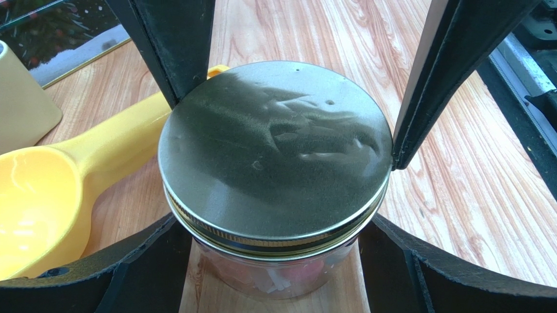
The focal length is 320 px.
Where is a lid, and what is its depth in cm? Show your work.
Position in the image: (276, 153)
Opposite edges: (159, 159), (391, 148)
Size in pixels = √((391 - 159)² + (159 - 148)²) = 232 px
Physical size ≈ 7.5 cm
Distance = focal length × physical size / size in pixels = 320 × 7.5 / 232 = 10.3 cm
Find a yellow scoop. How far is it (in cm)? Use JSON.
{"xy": [21, 211], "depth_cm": 14.3}
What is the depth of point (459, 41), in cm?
7.1
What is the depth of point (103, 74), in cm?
22.9
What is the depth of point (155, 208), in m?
0.17
